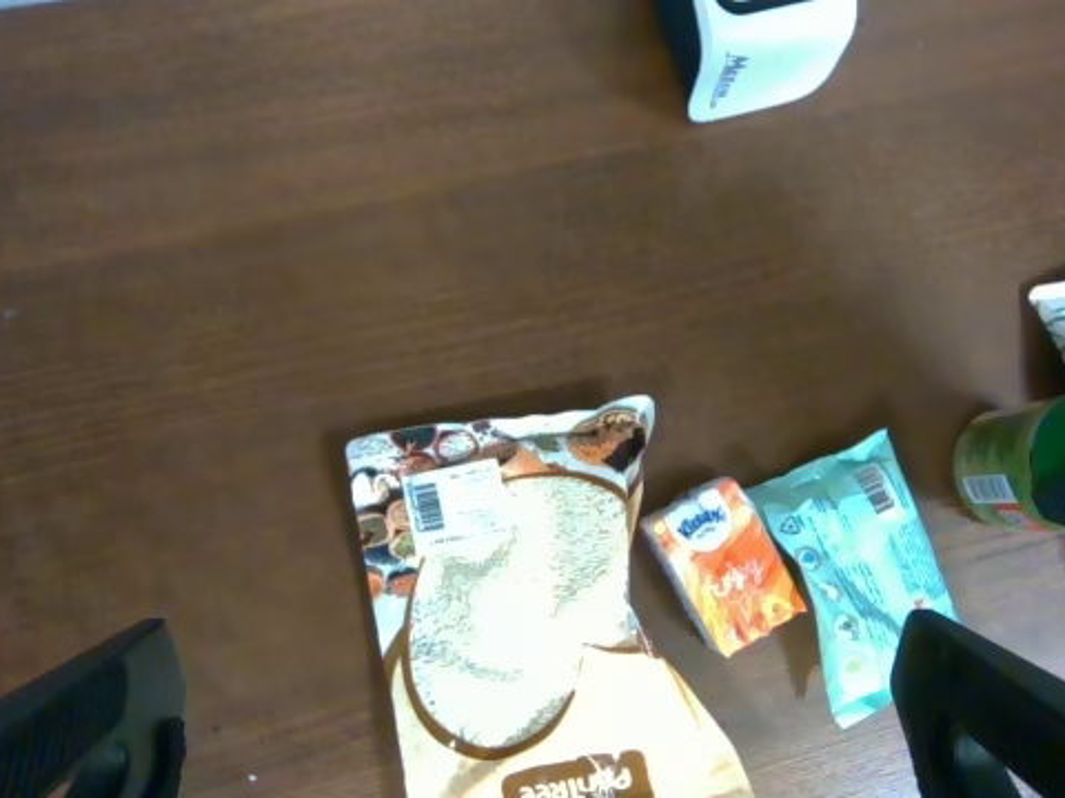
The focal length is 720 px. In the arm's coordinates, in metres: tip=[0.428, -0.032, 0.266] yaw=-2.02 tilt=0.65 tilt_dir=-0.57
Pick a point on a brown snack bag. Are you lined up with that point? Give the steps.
Brown snack bag: at (506, 599)
Where the gripper would land if lowered straight down: (489, 571)
Gap right in the picture ≈ 0.008 m
Gap up in the picture ≈ -0.013 m
Picture right, in the arm's axes = (cos(yaw), sin(yaw)) = (cos(-2.02), sin(-2.02)) = (-0.434, -0.901)
Picture up, in the arm's axes = (-sin(yaw), cos(yaw)) = (0.901, -0.434)
Move = gap right × picture right + gap up × picture up = 0.008 × (-0.434, -0.901) + (-0.013) × (0.901, -0.434) = (-0.015, -0.002) m
Goal = tip + move = (0.428, -0.032) + (-0.015, -0.002) = (0.413, -0.034) m
Distance to move = √((-0.015)² + (-0.002)²) = 0.015 m
Lined up (within 0.02 m)? 0.015 < 0.02, so yes
